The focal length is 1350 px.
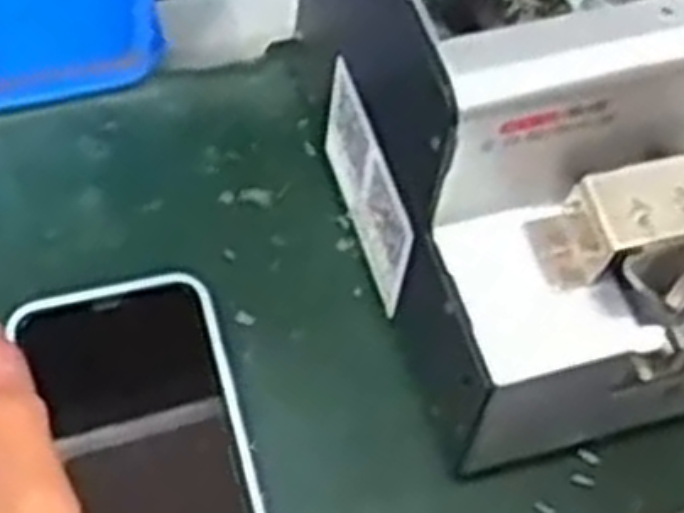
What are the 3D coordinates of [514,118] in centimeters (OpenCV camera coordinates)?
(4.8, -3.9, 38.2)

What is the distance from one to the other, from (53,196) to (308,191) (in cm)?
9.7

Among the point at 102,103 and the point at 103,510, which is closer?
the point at 102,103

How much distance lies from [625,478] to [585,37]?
16.9cm

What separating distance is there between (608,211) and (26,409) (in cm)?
18.4

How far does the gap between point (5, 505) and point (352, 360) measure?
0.147m

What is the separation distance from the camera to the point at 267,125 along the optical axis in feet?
1.762

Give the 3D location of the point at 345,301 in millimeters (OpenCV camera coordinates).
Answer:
(1, 16, 499)

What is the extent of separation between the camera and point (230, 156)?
0.523m

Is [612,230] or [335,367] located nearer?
[612,230]

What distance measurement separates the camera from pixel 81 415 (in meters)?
0.925

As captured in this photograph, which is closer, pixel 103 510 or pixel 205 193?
pixel 205 193

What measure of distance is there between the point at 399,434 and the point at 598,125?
0.450ft

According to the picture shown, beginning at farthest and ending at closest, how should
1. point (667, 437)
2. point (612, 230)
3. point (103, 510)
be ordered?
1. point (103, 510)
2. point (667, 437)
3. point (612, 230)

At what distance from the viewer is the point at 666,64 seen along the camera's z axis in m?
0.391

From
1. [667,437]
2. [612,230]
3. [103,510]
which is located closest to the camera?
[612,230]

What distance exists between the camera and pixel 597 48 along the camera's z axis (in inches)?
15.14

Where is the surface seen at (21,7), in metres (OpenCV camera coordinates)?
(-0.114, -0.088, 0.468)

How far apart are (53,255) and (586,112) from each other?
0.211 meters

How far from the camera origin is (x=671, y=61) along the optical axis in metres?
0.391

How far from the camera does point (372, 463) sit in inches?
18.43

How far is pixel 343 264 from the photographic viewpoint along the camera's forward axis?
1.664 feet

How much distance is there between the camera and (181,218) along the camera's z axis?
0.509 m
